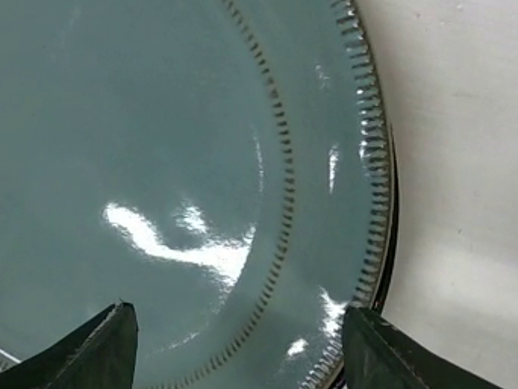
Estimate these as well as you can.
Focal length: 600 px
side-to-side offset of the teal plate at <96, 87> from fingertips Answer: Close to 4.5 cm left.
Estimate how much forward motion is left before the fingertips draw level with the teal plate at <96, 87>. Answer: Around 7.6 cm to go.
